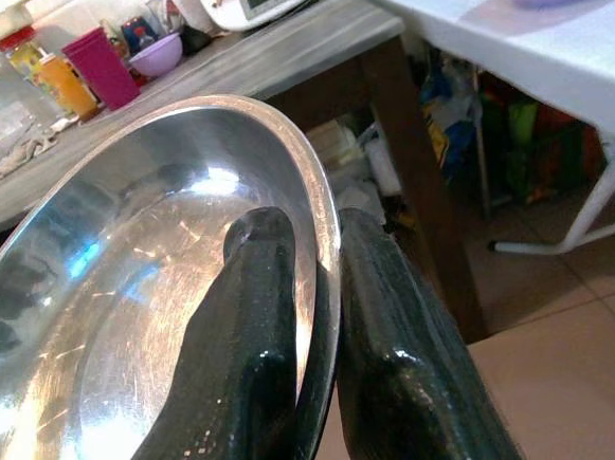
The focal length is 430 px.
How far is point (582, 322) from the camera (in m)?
0.847
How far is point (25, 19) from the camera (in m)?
1.073
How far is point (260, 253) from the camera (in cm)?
7.5
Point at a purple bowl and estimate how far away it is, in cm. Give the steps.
Location: (157, 58)
Opposite edges: (138, 70), (181, 46)
Size in pixels = √((181 − 138)² + (70 − 46)²) = 49 px
Real size ≈ 11.8 cm
Distance = focal length × real size / size in pixels = 430 × 11.8 / 49 = 103.6 cm
